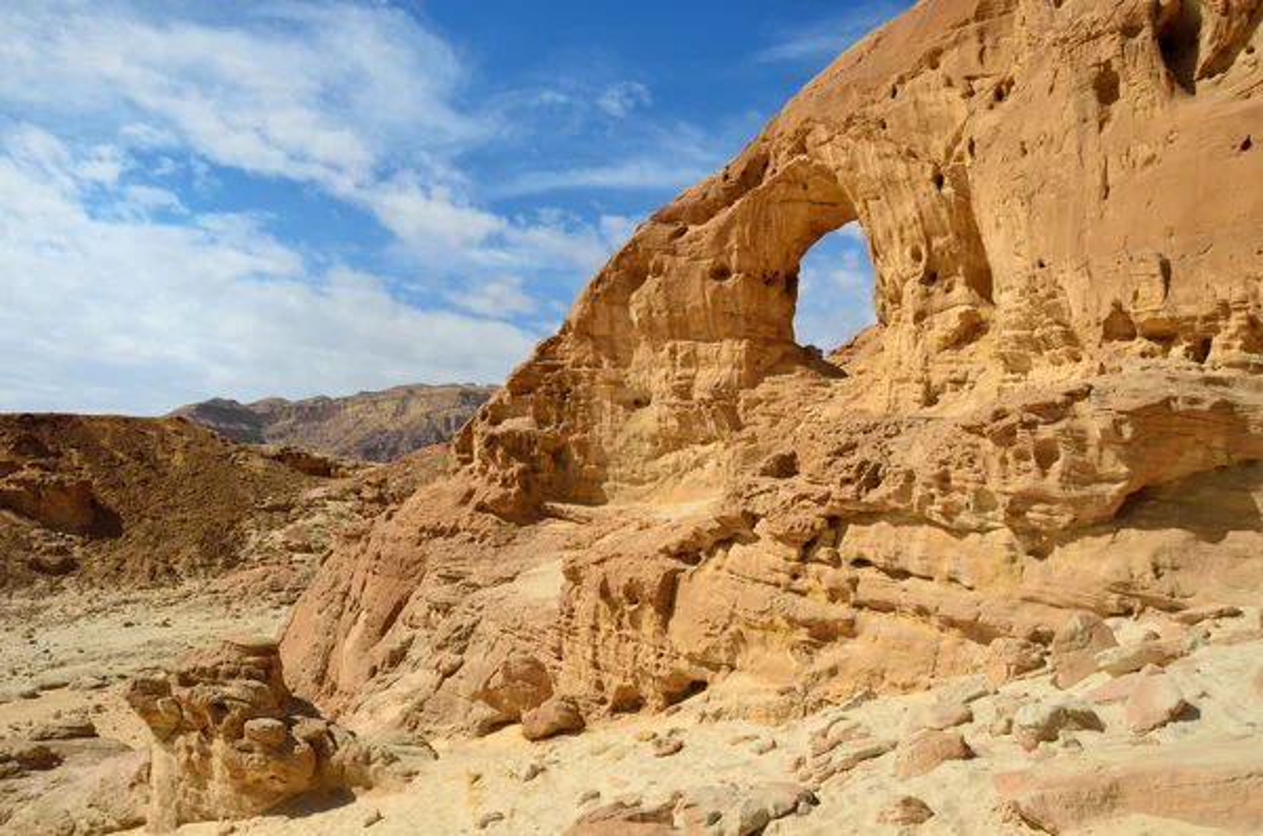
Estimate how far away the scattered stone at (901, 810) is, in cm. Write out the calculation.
Edges: (878, 811), (933, 814)
True span ~ 34.0 cm
Span in pixels = sqrt((933 - 878)**2 + (814 - 811)**2) = 55 px
Focal length ~ 890 px
Depth = focal length * true span / span in pixels = 890 * 34.0 / 55 = 550.2 cm
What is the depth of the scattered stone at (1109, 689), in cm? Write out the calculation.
Edges: (1088, 691), (1140, 681)
True span ~ 36.1 cm
Span in pixels = sqrt((1140 - 1088)**2 + (691 - 681)**2) = 53 px
Depth = focal length * true span / span in pixels = 890 * 36.1 / 53 = 606.2 cm
